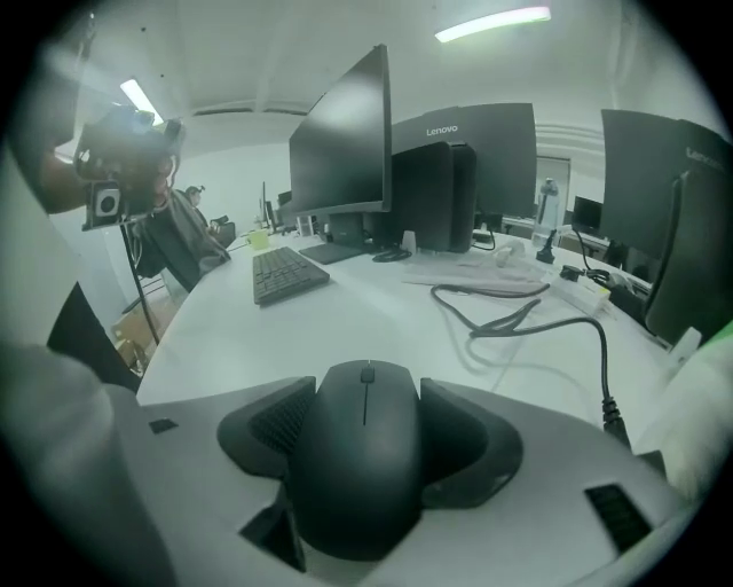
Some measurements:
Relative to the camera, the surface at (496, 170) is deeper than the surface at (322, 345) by 16.4 centimetres.
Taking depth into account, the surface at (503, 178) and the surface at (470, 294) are 38.4 centimetres apart.
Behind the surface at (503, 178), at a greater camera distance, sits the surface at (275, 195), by 270.7 centimetres.
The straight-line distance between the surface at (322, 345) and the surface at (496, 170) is 57.6 centimetres.
